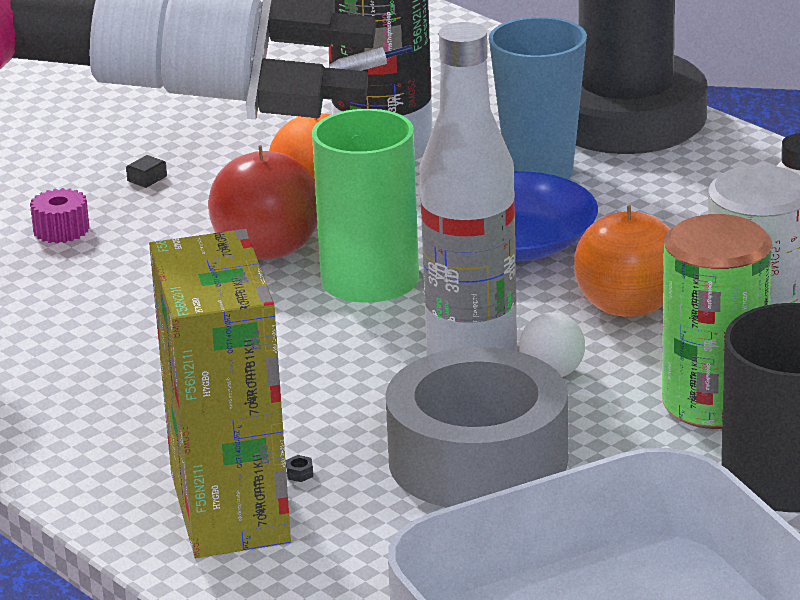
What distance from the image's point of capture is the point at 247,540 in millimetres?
1582

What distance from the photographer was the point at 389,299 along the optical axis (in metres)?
1.839

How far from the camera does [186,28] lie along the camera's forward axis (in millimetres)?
1611

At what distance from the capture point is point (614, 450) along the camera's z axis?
5.463 ft

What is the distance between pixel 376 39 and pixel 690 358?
429 millimetres

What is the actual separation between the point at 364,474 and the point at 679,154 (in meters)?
0.482

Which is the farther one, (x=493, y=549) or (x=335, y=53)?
(x=335, y=53)

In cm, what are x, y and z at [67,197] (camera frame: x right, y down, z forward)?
(-24.0, -7.4, 193.8)

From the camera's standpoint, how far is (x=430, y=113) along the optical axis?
2.026 meters

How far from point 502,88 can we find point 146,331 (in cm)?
32.8

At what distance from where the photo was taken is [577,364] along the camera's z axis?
5.671ft

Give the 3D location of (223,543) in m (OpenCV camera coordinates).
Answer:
(-0.104, 0.143, 1.579)

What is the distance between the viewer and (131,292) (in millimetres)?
1862

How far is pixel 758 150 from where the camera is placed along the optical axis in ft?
6.612

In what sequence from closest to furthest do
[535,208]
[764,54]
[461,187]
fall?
[461,187], [535,208], [764,54]

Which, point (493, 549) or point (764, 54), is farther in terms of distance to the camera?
point (764, 54)

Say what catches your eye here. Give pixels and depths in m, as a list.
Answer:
- box (221,392): 1.529 m
- ball (554,341): 1.715 m

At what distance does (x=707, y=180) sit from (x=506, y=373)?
1.218 ft
